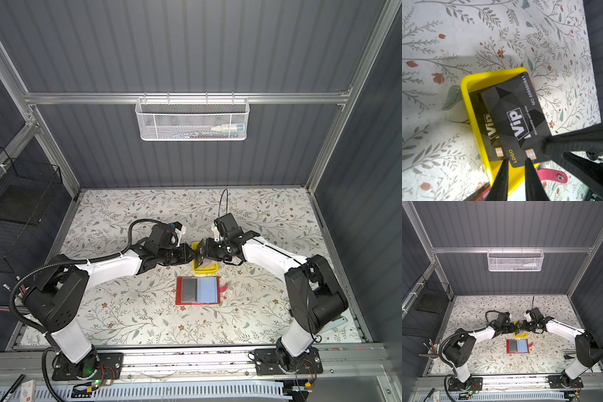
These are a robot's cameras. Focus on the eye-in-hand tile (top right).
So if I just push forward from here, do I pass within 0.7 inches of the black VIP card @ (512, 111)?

no

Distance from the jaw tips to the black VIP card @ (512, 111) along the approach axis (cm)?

3.5 centimetres

